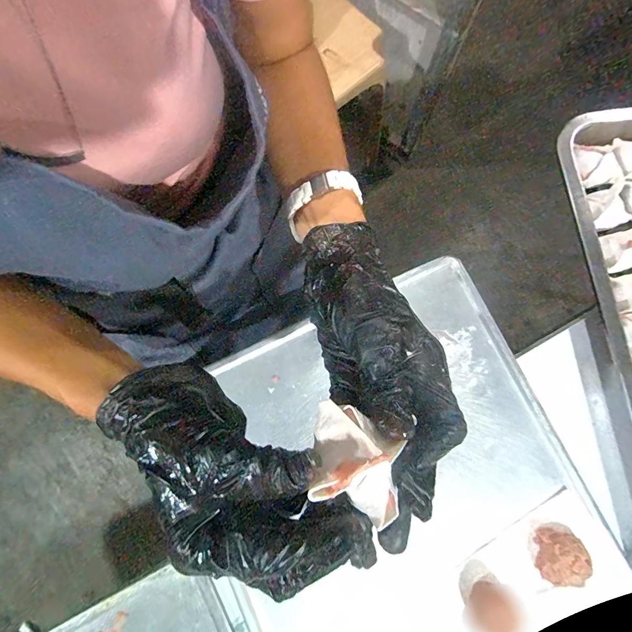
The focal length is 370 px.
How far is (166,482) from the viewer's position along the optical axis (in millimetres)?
180

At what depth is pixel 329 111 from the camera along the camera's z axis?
0.28 meters

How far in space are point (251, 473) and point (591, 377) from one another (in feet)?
1.22

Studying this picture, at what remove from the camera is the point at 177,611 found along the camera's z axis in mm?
324

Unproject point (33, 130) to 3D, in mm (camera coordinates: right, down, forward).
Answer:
(-132, -87, 173)

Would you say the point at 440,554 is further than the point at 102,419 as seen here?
Yes

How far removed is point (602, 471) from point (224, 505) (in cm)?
38.2

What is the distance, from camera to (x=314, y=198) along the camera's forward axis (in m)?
0.25

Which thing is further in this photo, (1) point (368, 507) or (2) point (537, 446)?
(2) point (537, 446)

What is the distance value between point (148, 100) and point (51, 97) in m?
0.04

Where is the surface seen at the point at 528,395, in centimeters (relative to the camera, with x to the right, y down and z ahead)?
(20.8, 7.8, 36.2)

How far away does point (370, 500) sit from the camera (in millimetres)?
170

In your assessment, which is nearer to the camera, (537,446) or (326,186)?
(326,186)

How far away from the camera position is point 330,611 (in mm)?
331

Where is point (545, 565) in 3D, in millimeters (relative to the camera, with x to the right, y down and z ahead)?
(201, 218, 323)

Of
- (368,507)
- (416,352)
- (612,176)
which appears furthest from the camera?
(612,176)

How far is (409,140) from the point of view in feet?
3.31

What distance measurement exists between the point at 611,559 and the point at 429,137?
0.94 metres

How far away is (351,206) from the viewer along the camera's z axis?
0.24 metres

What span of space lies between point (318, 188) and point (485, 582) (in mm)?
371

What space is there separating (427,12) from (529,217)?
503 millimetres

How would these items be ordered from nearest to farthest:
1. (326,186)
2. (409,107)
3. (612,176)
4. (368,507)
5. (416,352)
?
(368,507), (416,352), (326,186), (612,176), (409,107)

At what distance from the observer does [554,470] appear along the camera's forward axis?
0.35m
